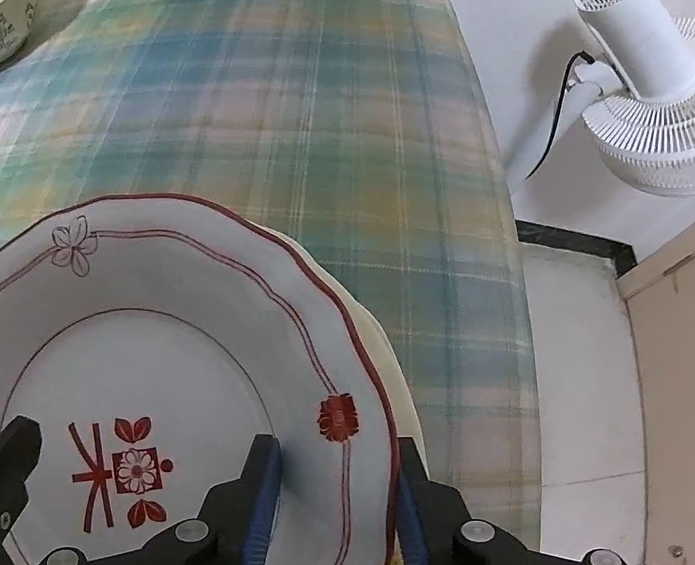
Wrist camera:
(1) So how far away from us is the point at (601, 377) in this picture in centimetres? Round it. Tell me briefly.
Solution: Its depth is about 97 cm.
(2) Give the depth of the point at (98, 77) relative to the camera. Answer in centimetres. Round it. Tell me briefly.
Solution: Roughly 23 cm from the viewpoint.
(3) Tell me the distance from the camera to the point at (300, 336). Answer in centimetres. Round it. Tell me briefly.
Solution: 12 cm, roughly.
